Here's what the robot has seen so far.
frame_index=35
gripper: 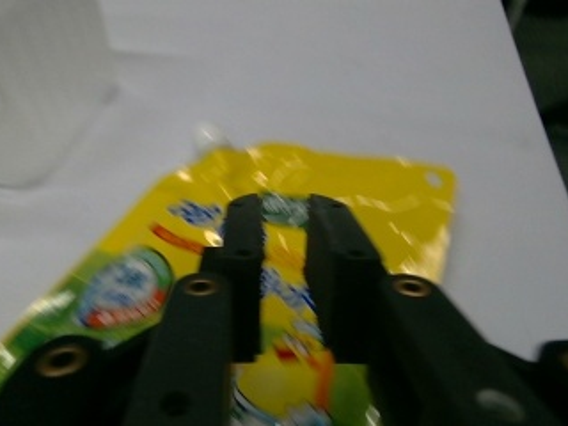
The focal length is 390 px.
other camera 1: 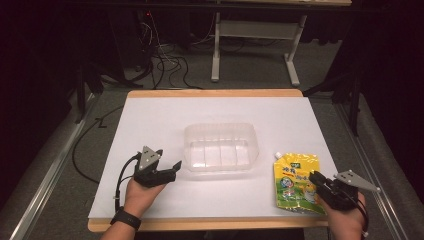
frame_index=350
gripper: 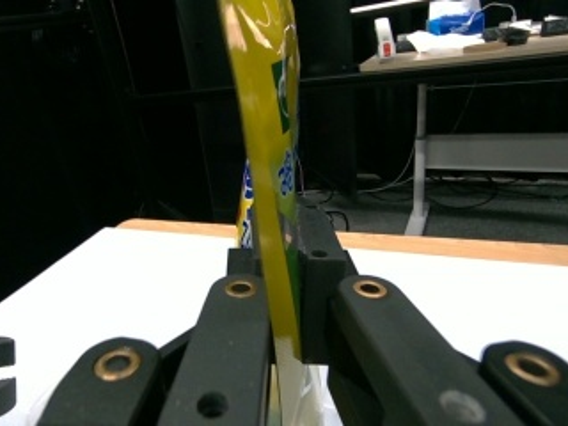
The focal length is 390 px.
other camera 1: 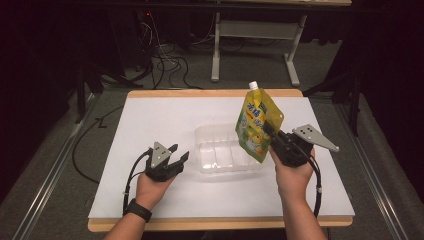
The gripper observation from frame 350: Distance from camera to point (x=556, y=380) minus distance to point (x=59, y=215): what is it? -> -1210 millimetres
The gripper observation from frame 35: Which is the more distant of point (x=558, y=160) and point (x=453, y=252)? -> Point (x=558, y=160)
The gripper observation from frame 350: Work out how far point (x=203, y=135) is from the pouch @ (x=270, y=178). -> 1445 millimetres
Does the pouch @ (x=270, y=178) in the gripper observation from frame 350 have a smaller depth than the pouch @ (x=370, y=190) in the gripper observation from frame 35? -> Yes
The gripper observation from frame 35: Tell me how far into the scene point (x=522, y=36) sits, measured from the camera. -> 1571 millimetres
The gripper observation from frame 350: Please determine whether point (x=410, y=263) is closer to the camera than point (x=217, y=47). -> Yes
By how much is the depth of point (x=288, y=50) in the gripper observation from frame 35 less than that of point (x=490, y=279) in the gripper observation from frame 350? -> 116 millimetres
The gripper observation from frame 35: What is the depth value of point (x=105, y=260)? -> 173 millimetres
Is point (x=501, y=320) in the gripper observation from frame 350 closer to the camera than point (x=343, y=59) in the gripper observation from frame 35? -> No
